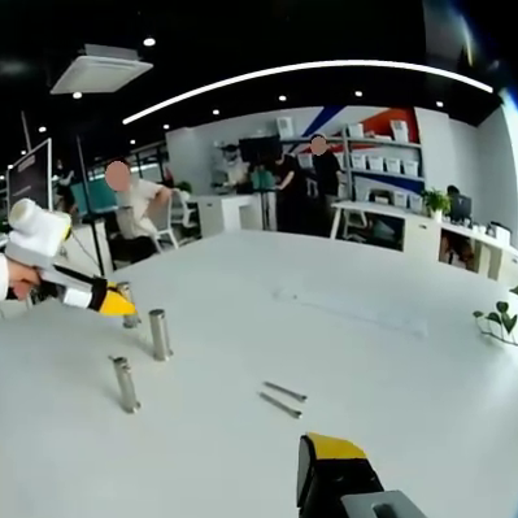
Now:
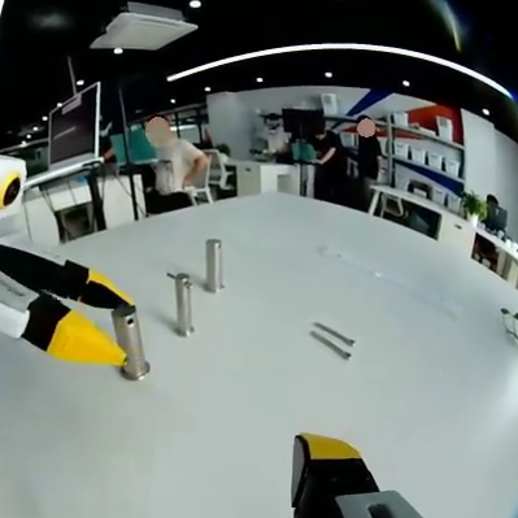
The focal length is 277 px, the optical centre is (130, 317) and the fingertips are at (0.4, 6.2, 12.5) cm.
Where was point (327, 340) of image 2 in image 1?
[277, 401]
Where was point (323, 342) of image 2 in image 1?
[273, 403]
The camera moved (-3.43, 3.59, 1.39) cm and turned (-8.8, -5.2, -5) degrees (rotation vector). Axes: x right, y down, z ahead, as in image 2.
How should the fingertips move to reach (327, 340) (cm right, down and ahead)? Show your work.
Match in image 1: (277, 401)
Lens distortion: too large to triangulate
Estimated depth ≈ 22.5 cm
Right of the camera ≈ 19.7 cm
Down from the camera ≈ 2.4 cm
Offset = (right, down, depth) − fingertips = (19.7, 2.4, 22.5) − (0.4, 6.2, 12.5) = (19.3, -3.8, 10.0) cm
Between the fingers? no
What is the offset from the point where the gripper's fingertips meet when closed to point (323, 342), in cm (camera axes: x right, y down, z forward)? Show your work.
Match in image 1: (273, 403)
Lens distortion: too large to triangulate
Estimated depth ≈ 22.5 cm
Right of the camera ≈ 19.1 cm
Down from the camera ≈ 2.5 cm
Offset = (right, down, depth) − fingertips = (19.1, 2.5, 22.5) − (0.4, 6.2, 12.5) = (18.7, -3.7, 10.0) cm
Between the fingers? no
